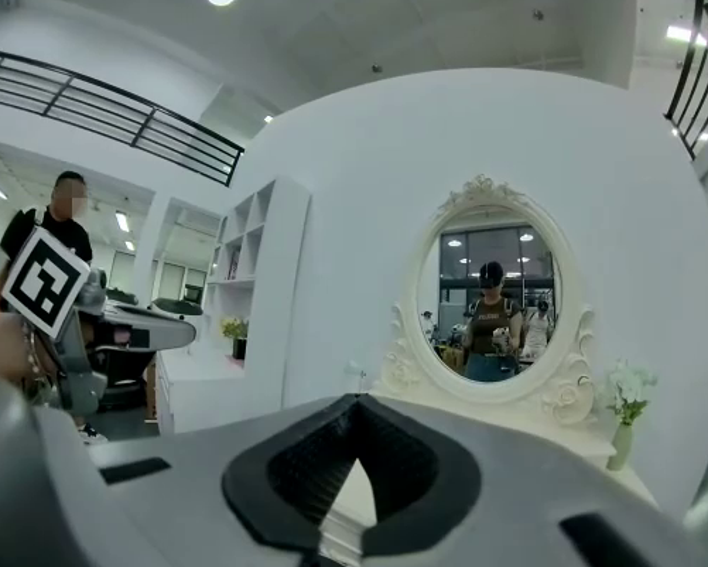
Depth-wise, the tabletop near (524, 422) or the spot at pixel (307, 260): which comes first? The tabletop near (524, 422), it seems.
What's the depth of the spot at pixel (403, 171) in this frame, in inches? About 35.8 in.
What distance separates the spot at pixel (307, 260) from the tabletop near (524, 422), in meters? Around 1.200 m, point to point.
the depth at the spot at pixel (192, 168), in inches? Close to 101.8 in.
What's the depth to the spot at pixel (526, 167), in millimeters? Approximately 572 mm.
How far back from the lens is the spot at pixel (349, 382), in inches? Roughly 29.5 in from the viewpoint.
